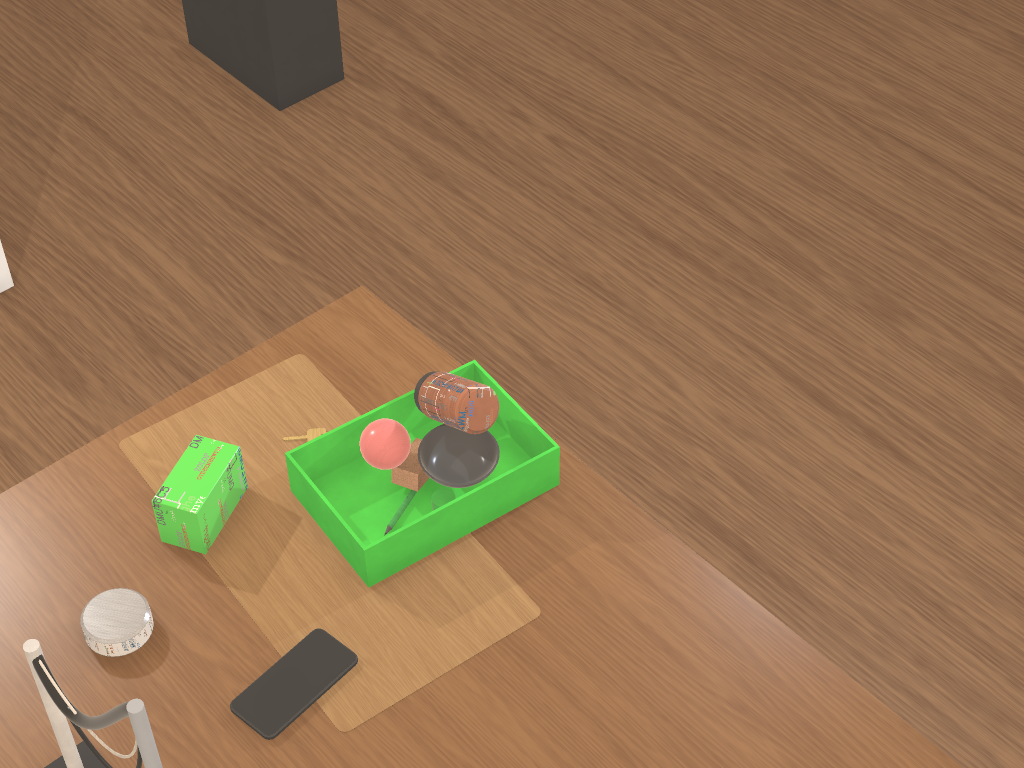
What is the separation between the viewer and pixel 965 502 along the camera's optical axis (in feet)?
10.144

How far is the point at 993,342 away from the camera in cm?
338.4

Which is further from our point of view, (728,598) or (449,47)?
(449,47)

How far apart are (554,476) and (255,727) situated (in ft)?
1.715

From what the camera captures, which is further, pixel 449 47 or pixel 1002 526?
pixel 449 47

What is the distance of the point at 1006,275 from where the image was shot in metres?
3.524

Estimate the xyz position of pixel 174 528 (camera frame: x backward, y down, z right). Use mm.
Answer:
(-2173, 186, -434)

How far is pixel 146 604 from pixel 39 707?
17.5 cm

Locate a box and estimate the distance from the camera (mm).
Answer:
(200, 494), 2153 mm

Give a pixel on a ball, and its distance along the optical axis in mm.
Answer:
(385, 444), 2187 mm

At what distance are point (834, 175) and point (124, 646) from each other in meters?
2.218

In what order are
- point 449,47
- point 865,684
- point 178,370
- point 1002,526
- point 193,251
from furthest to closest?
point 449,47 > point 193,251 > point 178,370 > point 1002,526 > point 865,684

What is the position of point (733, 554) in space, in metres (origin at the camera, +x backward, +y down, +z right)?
(-3.013, 0.304, 0.395)

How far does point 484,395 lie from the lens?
7.156 feet

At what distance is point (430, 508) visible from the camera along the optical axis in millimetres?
2237

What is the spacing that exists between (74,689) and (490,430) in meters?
0.653

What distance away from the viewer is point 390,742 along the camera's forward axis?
1.990 metres

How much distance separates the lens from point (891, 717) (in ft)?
6.583

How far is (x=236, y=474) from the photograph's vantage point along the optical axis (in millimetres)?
2222
